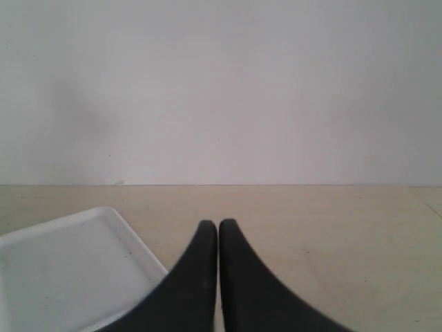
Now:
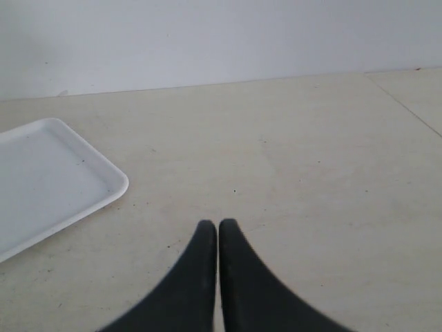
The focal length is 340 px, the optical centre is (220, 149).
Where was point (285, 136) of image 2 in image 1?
[329, 248]
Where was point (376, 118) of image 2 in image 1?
[424, 238]
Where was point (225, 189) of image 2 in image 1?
hidden
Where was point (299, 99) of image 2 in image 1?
[342, 208]
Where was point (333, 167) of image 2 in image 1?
[380, 289]
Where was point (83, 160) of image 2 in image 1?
[130, 253]
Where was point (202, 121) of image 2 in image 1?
[244, 222]
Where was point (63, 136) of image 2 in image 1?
[114, 226]
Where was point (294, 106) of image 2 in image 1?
[337, 216]
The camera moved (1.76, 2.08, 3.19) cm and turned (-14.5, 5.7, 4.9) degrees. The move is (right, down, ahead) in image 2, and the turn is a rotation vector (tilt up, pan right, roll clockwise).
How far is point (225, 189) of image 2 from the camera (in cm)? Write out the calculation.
Match in image 1: hidden, so can't triangulate
Depth: about 41.9 cm
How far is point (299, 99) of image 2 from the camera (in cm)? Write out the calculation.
Match in image 1: (342, 208)
Lens distortion: small
Corrected for the turn = (342, 208) rotated by (14.5, -5.7, -4.9) degrees = (305, 112)
Shift in y = 112 - 99 = 13 px
Pixels from centre = 112 - 149 = -37 px
Depth = (focal length * move down - pixels from centre * move ahead) / shift = (340 * 2.08 - (-37) * 3.19) / 13 = (707.2 - (-118.03)) / 13 = 825.23 / 13 = 63.5 cm
